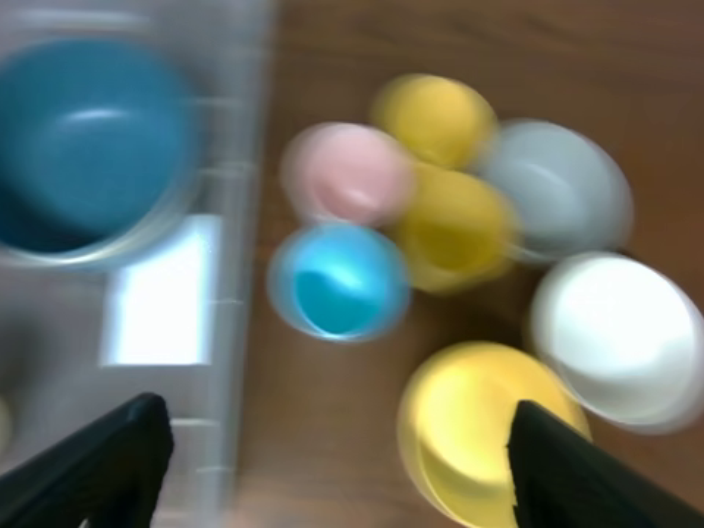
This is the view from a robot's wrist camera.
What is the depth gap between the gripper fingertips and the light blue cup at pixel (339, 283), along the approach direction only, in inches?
9 inches

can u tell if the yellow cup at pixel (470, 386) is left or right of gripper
right

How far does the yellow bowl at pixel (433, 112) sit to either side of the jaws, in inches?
right: 3 inches

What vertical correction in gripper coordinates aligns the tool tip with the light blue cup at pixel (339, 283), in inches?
down: 3 inches

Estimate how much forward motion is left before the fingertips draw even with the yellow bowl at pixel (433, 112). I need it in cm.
32 centimetres

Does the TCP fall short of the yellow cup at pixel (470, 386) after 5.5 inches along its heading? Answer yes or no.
yes

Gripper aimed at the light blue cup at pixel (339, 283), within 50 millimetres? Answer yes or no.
no

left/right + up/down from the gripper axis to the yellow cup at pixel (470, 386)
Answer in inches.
right: 4 inches and down: 7 inches

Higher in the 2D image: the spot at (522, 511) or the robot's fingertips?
the robot's fingertips

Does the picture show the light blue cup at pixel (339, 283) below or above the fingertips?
above

